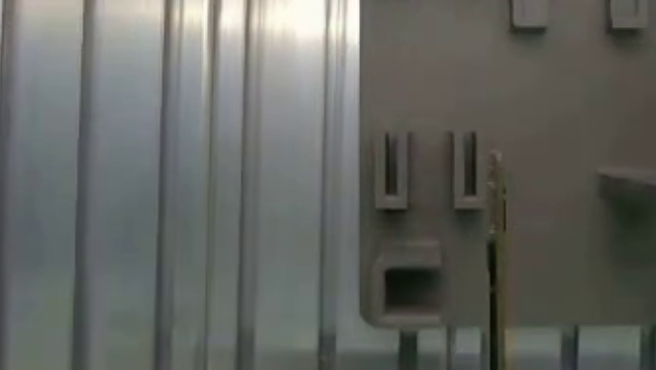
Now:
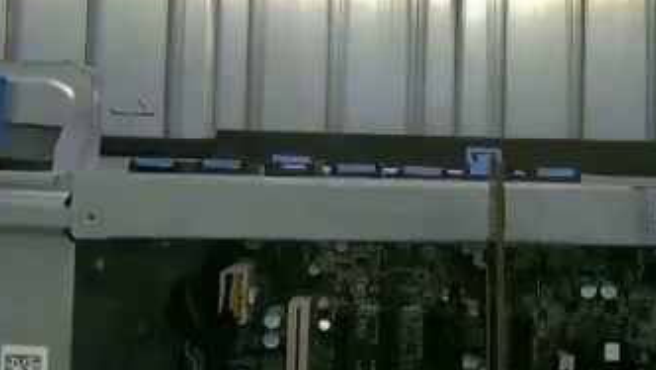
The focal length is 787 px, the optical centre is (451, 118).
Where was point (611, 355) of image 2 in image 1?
out of view
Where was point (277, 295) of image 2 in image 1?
out of view
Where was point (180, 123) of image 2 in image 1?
out of view
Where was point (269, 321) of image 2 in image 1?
out of view
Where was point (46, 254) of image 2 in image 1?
out of view
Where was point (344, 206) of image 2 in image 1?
out of view
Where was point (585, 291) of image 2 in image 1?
out of view
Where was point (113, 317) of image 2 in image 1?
out of view
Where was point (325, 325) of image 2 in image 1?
out of view
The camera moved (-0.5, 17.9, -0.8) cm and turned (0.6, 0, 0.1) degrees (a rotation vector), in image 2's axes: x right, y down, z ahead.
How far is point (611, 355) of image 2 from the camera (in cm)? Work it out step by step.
In image 1: out of view, so can't triangulate
Depth by eye ≈ 34.9 cm
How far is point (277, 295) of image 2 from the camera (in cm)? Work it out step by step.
In image 1: out of view, so can't triangulate
Depth by eye ≈ 36.0 cm
